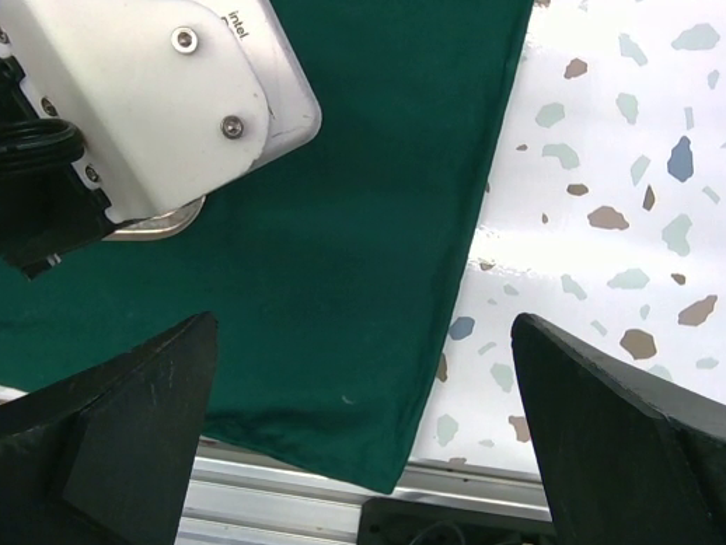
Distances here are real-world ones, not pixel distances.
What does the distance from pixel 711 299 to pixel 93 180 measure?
0.297 metres

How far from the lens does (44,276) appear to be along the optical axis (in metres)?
0.307

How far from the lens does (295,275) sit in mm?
298

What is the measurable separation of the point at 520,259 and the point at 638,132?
0.278ft

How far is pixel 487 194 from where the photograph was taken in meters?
0.282

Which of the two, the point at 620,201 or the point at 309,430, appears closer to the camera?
the point at 620,201

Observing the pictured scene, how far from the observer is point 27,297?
1.021 ft

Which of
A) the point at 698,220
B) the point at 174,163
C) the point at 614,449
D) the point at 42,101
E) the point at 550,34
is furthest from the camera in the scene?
the point at 698,220

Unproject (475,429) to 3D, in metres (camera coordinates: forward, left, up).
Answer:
(0.324, -0.066, -0.092)

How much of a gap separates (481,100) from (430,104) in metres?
0.024

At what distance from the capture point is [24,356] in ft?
1.051

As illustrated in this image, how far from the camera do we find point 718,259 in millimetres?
282

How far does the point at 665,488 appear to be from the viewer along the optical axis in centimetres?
7.4

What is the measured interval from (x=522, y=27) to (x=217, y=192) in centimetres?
17.0

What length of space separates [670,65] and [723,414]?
9.14 inches

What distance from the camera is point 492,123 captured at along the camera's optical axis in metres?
0.267

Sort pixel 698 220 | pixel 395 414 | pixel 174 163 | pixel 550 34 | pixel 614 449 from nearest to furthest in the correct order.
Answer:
pixel 614 449, pixel 174 163, pixel 550 34, pixel 698 220, pixel 395 414

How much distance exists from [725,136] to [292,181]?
21.5 cm

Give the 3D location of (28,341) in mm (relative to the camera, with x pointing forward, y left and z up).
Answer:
(318, 193, -40)

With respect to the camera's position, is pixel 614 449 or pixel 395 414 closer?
pixel 614 449

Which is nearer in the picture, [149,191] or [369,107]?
[149,191]

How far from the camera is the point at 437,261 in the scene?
0.954 feet

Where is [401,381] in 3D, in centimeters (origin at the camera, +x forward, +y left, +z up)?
(31.2, -2.2, -6.1)
